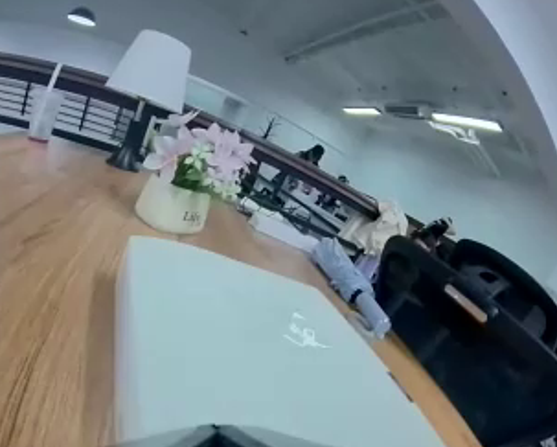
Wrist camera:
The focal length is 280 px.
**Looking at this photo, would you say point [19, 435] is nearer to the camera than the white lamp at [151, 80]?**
yes

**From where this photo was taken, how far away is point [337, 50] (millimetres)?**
4945 mm

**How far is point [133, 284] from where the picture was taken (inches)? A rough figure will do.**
7 in

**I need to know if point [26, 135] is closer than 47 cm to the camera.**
no

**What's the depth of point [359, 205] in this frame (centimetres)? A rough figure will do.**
137 cm

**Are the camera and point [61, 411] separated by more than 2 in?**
yes

